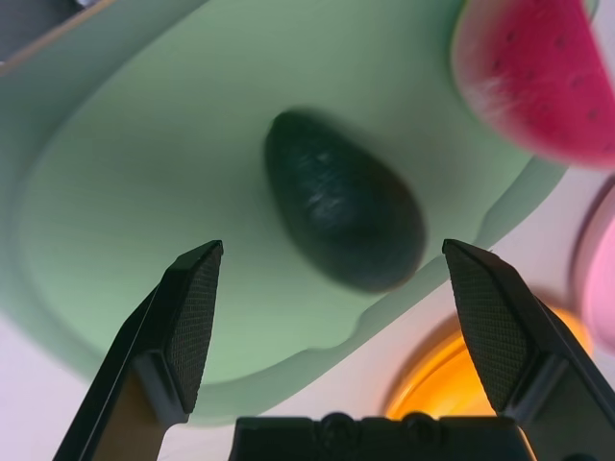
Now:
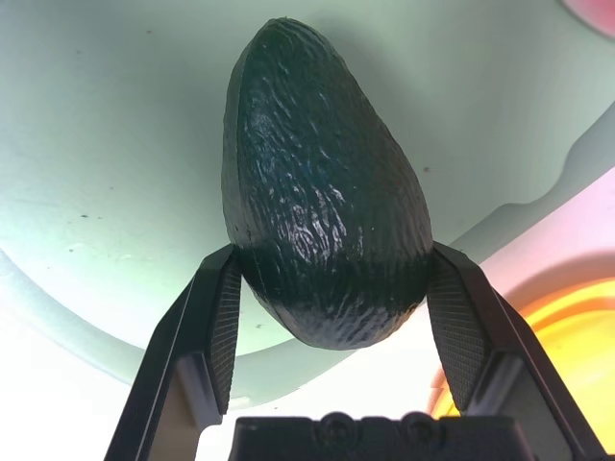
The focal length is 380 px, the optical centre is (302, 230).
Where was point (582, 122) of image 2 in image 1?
[494, 196]
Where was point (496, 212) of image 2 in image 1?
[433, 262]
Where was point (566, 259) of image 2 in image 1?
hidden
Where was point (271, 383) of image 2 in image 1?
[256, 403]
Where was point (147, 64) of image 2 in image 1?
[174, 158]
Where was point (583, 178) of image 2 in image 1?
[496, 236]
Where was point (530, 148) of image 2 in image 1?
[458, 215]
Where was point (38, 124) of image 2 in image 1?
[83, 203]
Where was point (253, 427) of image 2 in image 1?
on the gripper
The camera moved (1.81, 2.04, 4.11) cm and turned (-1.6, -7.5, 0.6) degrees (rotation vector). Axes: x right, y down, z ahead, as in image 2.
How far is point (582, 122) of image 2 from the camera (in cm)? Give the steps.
Match in image 1: (494, 196)
Lens distortion: small
Corrected for the turn = (494, 196) rotated by (1.6, 7.5, -0.6) degrees = (562, 180)
Shift in y = 180 - 122 = 58 px
Pixels from centre = 180 - 230 = -50 px
Depth = (focal length * move down - pixels from centre * move ahead) / shift = (380 * 2.04 - (-50) * 4.11) / 58 = (775.2 - (-205.5)) / 58 = 980.7 / 58 = 16.9 cm
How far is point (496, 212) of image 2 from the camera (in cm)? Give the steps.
Match in image 1: (433, 262)
Lens distortion: small
Corrected for the turn = (433, 262) rotated by (1.6, 7.5, -0.6) degrees = (492, 251)
Shift in y = 251 - 212 = 39 px
Pixels from centre = 251 - 230 = 21 px
Depth = (focal length * move down - pixels from centre * move ahead) / shift = (380 * 2.04 - 21 * 4.11) / 39 = (775.2 - 86.31) / 39 = 688.89 / 39 = 17.7 cm
